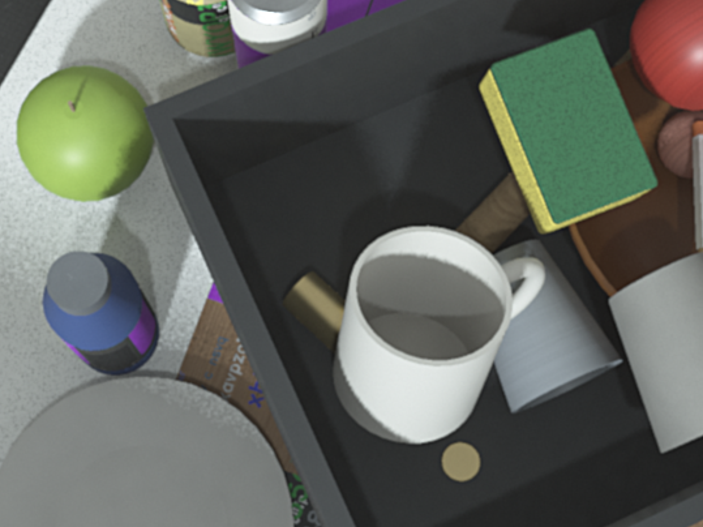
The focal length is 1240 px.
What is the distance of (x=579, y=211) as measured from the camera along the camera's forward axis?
0.628m

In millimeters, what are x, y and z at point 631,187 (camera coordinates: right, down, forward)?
(142, -39, 632)

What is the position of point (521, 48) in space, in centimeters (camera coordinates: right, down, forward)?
(10.5, -13.2, 76.4)

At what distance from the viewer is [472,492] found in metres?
0.700

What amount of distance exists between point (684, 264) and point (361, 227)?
0.683 ft

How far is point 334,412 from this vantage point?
710 millimetres

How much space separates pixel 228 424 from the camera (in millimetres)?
696

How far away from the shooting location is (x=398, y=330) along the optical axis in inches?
26.56

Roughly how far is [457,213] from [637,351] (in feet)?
0.562

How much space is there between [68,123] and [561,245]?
29.6cm

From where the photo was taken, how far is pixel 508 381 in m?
0.675

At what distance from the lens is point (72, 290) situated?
0.602m

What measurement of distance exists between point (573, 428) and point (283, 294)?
0.184 metres

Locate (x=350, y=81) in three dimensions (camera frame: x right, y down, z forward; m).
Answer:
(-0.001, -0.102, 0.691)

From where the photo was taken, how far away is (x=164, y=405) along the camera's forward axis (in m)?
0.699

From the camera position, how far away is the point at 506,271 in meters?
0.619
